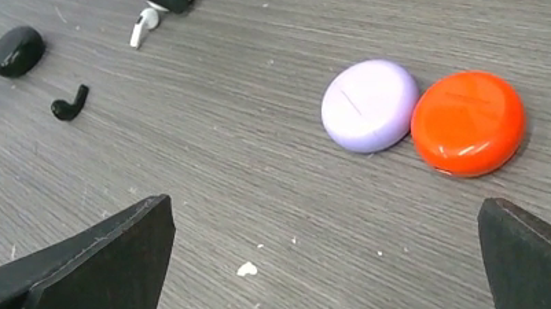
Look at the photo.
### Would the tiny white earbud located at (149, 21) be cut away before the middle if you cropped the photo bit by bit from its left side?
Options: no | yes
yes

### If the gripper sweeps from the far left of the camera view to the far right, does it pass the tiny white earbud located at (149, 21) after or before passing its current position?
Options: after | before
before

